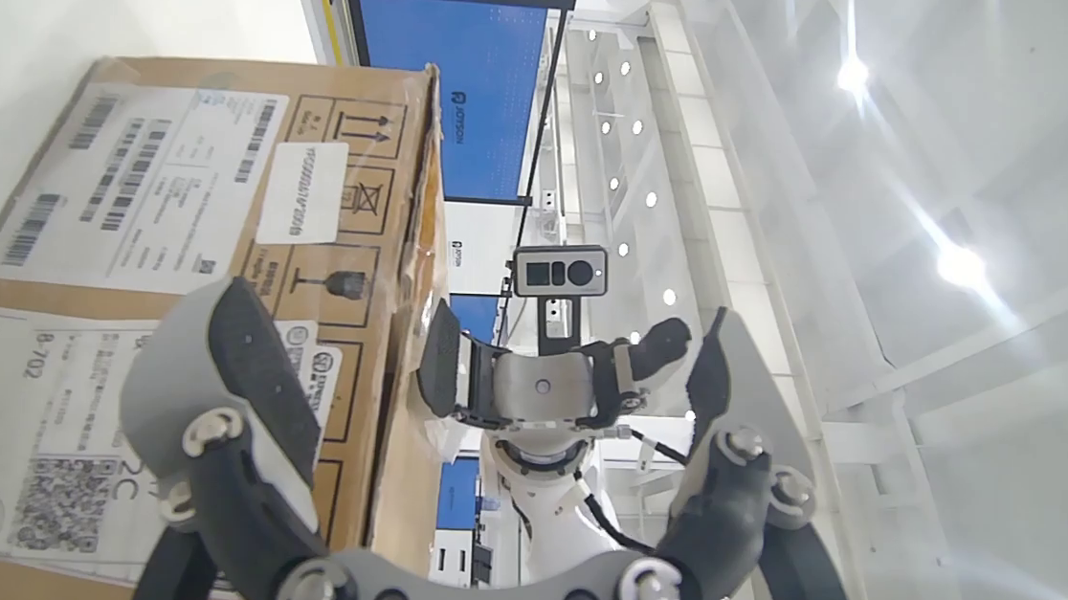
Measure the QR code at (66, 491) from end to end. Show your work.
Actual span: about 2.5 cm
Edge pixels: (51, 550), (75, 458)
Span in pixels = sqrt((75 - 51)^2 + (550 - 458)^2) = 95 px
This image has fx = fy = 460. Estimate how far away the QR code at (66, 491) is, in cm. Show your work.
Distance from the camera = focal length * actual span / span in pixels = 460 * 2.5 / 95 = 12.1 cm
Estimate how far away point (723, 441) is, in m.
0.080
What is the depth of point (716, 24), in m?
5.903
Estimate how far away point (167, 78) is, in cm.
19.9
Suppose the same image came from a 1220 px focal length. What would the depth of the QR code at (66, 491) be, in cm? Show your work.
Distance from the camera = focal length * actual span / span in pixels = 1220 * 2.5 / 95 = 32.1 cm
